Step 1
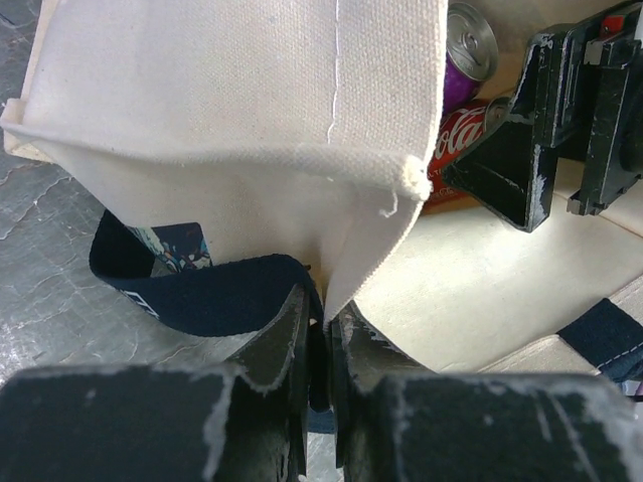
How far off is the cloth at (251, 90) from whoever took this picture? 8.6 cm
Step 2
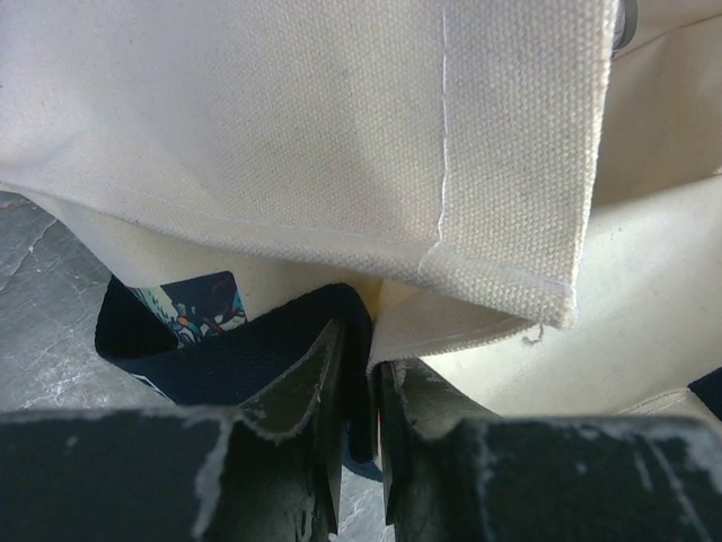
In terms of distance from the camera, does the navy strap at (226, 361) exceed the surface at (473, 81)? yep
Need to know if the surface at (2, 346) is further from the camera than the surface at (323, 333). yep
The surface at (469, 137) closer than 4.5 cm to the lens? nope
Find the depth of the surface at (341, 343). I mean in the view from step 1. 8.9 cm
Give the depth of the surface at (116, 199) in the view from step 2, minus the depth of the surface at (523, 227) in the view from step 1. -9.6 cm
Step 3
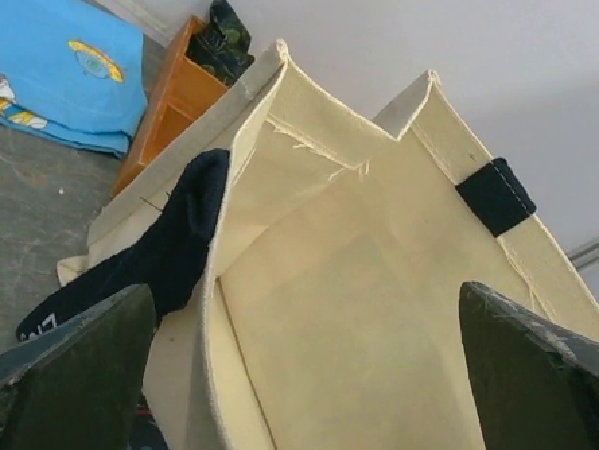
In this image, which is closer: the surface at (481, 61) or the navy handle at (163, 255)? the navy handle at (163, 255)
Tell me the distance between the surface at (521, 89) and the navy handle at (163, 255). 62.5 cm
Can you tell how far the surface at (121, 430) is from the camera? 12.3 cm
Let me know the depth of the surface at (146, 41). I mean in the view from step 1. 10.3 cm
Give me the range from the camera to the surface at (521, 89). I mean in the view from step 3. 67.5 cm
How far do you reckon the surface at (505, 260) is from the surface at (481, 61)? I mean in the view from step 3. 41.8 cm
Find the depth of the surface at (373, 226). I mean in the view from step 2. 8.8 cm
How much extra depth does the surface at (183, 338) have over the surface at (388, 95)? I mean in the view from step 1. 18.0 cm
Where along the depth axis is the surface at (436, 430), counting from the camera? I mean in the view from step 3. 32.9 cm
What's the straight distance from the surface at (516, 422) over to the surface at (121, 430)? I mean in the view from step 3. 8.8 cm
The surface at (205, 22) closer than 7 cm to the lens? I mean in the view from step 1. nope
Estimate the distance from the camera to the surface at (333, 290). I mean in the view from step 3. 37.6 cm
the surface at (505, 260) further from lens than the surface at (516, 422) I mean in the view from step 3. yep
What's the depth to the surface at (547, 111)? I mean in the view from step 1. 17.5 cm
